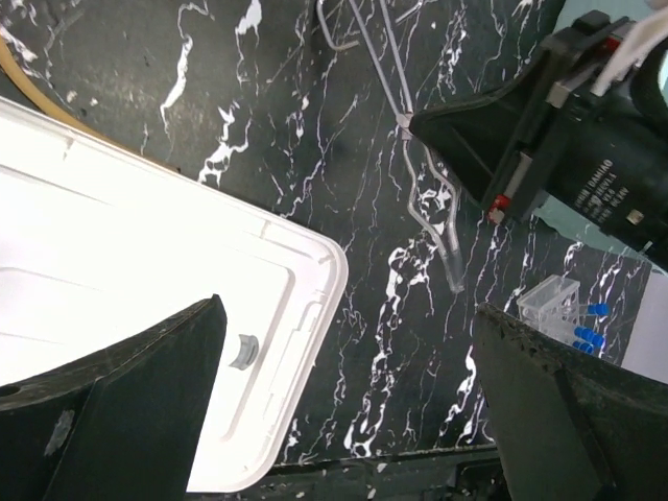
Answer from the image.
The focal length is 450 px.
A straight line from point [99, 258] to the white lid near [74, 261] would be 1.4 cm long.
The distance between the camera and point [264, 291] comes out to 35.6 cm.
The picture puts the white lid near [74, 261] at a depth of 28.6 cm.
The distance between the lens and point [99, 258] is 29.2 cm.
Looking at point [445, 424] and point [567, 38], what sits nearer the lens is point [567, 38].
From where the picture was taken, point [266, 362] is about 36.7 cm away.
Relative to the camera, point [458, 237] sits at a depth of 46.2 cm.
